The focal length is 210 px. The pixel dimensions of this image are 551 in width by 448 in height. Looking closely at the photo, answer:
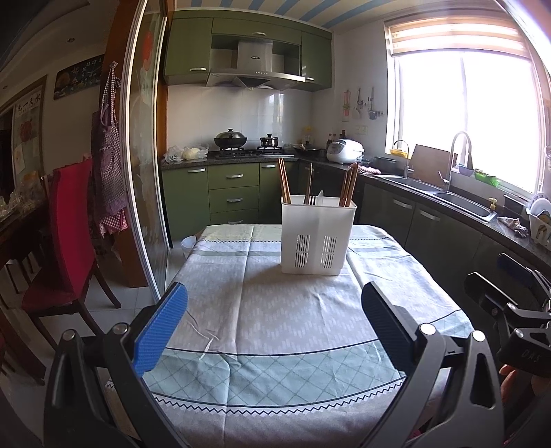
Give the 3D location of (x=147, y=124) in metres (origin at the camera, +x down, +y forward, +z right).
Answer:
(-0.702, 1.162, -0.875)

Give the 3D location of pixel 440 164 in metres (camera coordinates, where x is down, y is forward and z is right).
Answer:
(-0.433, 1.098, 1.171)

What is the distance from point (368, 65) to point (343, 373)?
2323 mm

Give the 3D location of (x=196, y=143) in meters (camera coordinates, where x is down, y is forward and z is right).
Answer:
(-0.891, 2.058, -0.829)

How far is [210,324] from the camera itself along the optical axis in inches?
12.36

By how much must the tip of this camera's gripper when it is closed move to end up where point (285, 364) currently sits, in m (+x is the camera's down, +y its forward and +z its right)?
(0.159, 0.121, 0.016)

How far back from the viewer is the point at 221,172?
1.767 m

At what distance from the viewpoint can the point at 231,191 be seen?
1.875 metres

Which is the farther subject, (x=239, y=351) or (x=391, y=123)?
(x=391, y=123)

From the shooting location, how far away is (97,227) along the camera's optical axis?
0.980 metres

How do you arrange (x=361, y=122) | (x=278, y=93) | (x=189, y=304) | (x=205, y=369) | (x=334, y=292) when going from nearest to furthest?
1. (x=205, y=369)
2. (x=189, y=304)
3. (x=334, y=292)
4. (x=361, y=122)
5. (x=278, y=93)

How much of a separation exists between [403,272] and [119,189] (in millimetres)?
1331

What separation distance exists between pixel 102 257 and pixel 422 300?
2.401 meters

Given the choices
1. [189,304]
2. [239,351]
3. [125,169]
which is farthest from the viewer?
[125,169]

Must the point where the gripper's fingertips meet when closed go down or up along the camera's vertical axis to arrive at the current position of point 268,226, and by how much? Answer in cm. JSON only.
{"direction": "up", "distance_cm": 3.4}

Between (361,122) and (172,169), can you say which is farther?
(361,122)

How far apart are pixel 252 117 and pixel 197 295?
2.259 metres

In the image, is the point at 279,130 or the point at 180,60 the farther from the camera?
the point at 279,130

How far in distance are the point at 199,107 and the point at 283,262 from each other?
7.079 ft

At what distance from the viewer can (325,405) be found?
18.7 centimetres

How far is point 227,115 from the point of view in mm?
2066

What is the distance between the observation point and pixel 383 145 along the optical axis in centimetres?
163.0

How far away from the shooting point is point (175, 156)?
5.714 feet

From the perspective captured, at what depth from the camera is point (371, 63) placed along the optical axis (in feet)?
4.730

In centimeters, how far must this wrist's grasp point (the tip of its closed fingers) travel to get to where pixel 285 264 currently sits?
31.7

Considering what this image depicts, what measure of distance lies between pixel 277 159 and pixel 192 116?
105.3cm

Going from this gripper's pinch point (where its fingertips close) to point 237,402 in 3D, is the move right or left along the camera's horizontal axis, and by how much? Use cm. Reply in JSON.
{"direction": "left", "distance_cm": 4.5}
